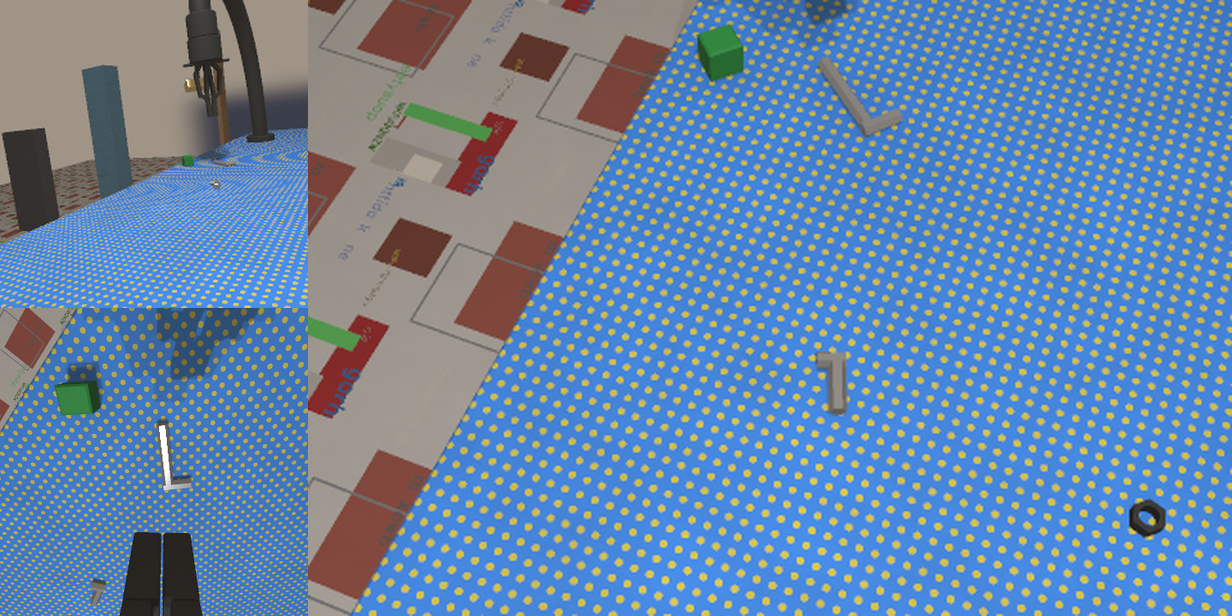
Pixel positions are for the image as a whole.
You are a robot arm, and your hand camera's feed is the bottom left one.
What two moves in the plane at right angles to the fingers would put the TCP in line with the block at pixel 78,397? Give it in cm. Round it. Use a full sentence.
Lining up the fingers on the block at pixel 78,397 means moving them 6 centimetres left and 4 centimetres up.
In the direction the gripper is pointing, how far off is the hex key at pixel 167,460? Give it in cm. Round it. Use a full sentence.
The hex key at pixel 167,460 lies ahead of the gripper tips, along the gripper axis, by 11 centimetres.
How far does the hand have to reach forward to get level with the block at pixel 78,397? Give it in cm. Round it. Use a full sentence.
Projected onto the approach axis, the distance from the fingertips to the block at pixel 78,397 comes to 9 centimetres.
